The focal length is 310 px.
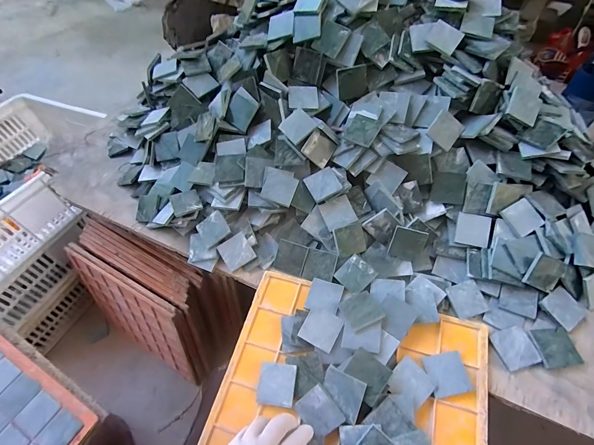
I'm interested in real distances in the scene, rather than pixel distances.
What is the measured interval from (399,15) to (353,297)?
0.470m

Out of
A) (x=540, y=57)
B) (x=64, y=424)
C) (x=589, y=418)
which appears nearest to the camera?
(x=589, y=418)

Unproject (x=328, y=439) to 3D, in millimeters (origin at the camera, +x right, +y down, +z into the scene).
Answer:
(38, 259, 363)

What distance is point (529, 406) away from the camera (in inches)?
14.58

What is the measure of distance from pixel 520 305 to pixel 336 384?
29.3 cm

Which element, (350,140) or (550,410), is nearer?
(550,410)

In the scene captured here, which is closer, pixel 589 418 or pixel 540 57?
pixel 589 418

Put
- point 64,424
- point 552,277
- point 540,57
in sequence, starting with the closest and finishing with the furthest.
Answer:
point 552,277, point 64,424, point 540,57

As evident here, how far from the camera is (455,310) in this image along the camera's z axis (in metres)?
0.442

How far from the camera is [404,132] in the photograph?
1.643ft

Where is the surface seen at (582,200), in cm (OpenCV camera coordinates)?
(45.5, -3.4, 48.3)

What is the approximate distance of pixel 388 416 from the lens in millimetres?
360

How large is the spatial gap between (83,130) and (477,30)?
2.843 ft

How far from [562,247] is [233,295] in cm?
62.3

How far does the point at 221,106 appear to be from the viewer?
546mm

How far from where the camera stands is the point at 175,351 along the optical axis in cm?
81.0

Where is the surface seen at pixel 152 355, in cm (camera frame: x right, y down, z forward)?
(-42.8, 39.7, 92.5)

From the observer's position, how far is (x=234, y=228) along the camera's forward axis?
1.759ft

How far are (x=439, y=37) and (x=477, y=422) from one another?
1.807 ft

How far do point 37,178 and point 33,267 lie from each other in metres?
0.247

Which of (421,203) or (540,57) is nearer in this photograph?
(421,203)

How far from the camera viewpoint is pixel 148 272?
68.0 centimetres

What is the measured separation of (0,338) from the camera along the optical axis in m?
0.574
